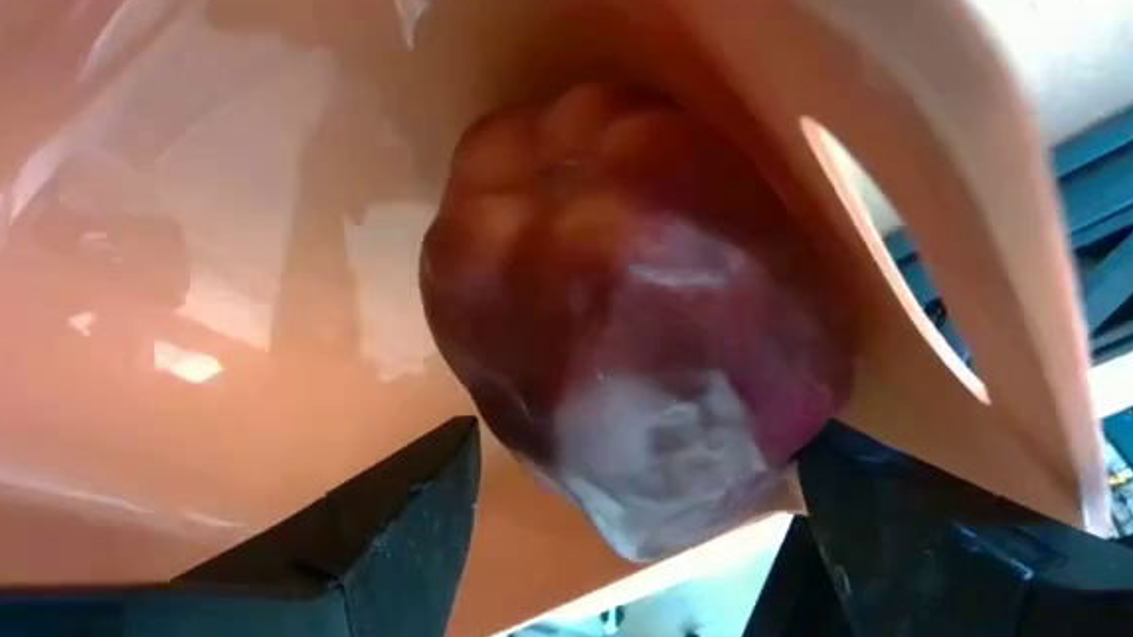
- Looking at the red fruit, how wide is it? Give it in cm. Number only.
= 6.9
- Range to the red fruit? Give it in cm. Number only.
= 8.7
